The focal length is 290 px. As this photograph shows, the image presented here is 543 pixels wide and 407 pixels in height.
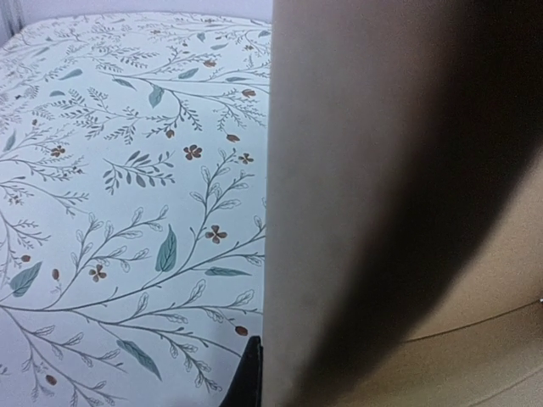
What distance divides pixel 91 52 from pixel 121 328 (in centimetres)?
34.9

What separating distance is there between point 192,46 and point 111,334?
347mm

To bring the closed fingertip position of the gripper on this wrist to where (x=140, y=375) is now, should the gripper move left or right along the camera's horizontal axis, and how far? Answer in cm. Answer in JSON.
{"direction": "left", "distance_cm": 7.6}

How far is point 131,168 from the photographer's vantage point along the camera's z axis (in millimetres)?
217

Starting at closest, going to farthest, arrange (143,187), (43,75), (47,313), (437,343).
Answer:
(437,343) → (47,313) → (143,187) → (43,75)

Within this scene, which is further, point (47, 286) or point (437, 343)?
point (47, 286)

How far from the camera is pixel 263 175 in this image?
0.236m

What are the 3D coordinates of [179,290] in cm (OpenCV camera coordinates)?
(-5.7, 5.8, 17.2)

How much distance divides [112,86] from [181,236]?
20.2 cm

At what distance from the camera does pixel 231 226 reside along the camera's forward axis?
205 mm

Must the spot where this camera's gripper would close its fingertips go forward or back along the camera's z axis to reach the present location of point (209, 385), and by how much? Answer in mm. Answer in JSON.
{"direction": "back", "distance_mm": 30}

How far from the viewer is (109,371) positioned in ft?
0.436

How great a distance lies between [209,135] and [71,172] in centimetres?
12.7

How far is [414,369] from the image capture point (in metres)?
0.110

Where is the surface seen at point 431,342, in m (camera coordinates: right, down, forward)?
(0.082, 0.073, 0.118)

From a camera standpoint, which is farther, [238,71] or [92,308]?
[238,71]

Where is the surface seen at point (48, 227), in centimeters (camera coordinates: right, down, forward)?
(-16.4, 2.1, 17.3)

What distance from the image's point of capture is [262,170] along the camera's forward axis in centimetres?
23.9

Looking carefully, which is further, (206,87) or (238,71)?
(238,71)

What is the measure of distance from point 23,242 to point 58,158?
0.272 ft

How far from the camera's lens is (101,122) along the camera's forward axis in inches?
9.38

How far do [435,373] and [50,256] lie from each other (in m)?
0.245

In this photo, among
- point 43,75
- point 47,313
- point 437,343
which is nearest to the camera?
point 437,343

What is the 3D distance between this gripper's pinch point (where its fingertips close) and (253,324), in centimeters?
8.2

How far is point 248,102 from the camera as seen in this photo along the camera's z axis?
0.289 meters

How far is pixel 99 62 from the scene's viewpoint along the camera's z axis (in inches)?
11.55

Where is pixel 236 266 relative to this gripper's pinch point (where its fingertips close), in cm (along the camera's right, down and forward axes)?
(-2.2, -0.8, 9.6)
